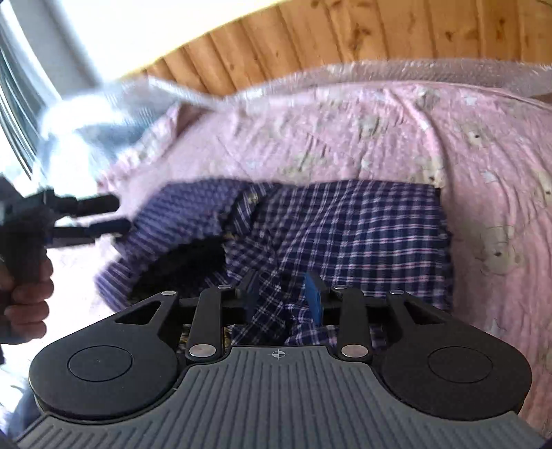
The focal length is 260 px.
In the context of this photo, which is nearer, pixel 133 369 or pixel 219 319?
pixel 133 369

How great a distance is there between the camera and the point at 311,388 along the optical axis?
0.049 metres

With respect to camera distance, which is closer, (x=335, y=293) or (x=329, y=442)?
(x=329, y=442)

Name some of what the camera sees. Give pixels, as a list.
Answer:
- pink sheet (345, 121)
- wooden panel wall (379, 31)
- bright window (17, 96)
- garment (362, 227)

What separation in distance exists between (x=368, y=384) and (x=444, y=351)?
0.025 meters

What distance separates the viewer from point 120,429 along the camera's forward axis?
0.105 ft

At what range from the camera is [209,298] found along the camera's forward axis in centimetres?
8.9

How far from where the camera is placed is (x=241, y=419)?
0.132 ft

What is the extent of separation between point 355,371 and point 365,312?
0.031 metres

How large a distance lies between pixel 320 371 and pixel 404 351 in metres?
0.023

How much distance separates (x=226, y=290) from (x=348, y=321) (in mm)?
48

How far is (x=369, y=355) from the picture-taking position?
0.190ft

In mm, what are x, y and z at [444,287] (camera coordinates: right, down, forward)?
(132, 42, 176)

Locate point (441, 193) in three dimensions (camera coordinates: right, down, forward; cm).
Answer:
(18.0, -4.7, 24.9)

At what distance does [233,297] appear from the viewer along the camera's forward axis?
9.7cm

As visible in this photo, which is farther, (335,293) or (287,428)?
(335,293)

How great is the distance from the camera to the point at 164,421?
37 millimetres

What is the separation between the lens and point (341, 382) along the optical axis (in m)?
0.050
